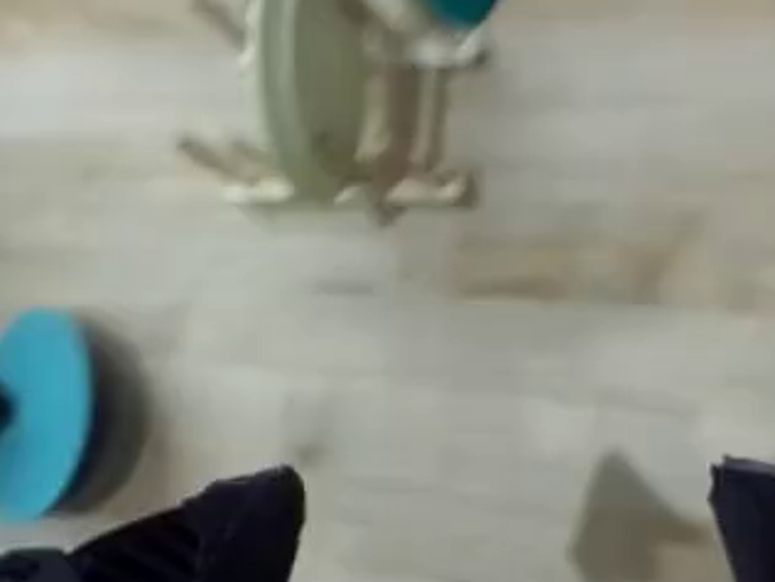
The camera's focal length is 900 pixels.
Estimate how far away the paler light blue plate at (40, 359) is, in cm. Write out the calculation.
True span ≈ 11.3 cm
Edges: (25, 521), (47, 311)
Span in the image = √((47 - 25)² + (521 - 311)²) = 211 px
Distance from the camera = focal length · true span / span in the image = 900 · 11.3 / 211 = 48.2 cm
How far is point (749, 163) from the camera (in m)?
0.386
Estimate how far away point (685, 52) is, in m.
0.400
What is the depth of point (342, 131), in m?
0.381
